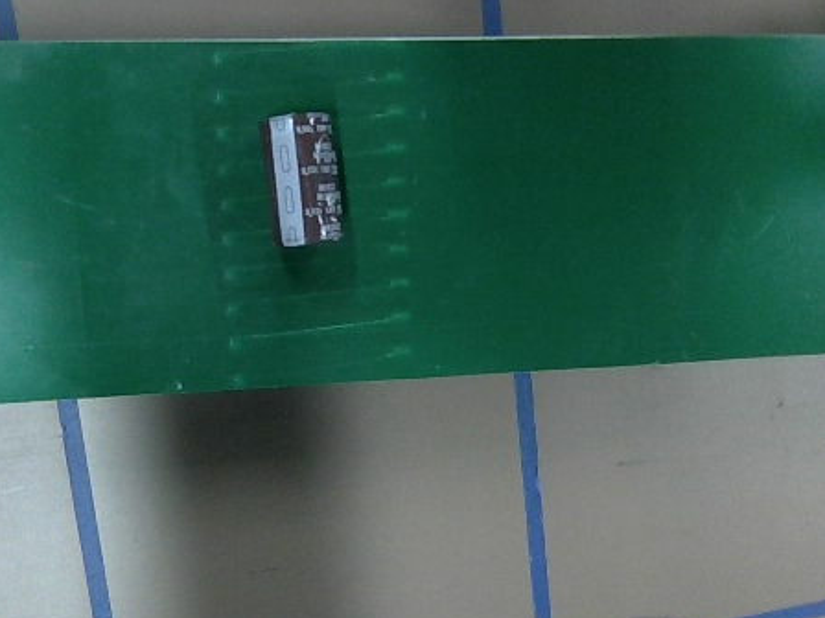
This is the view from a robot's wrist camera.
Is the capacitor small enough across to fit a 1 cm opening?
No

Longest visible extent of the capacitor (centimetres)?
5.5

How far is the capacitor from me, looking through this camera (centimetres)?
35.8

